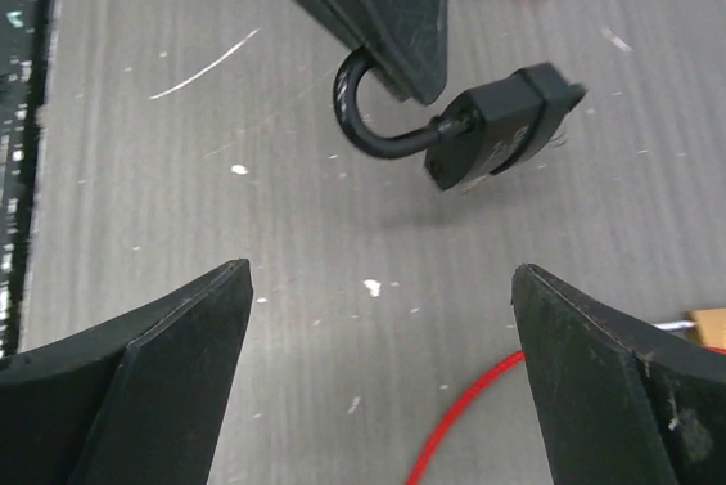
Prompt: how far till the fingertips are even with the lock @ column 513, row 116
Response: About 0.071 metres.

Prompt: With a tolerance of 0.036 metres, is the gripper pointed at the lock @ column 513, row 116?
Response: no

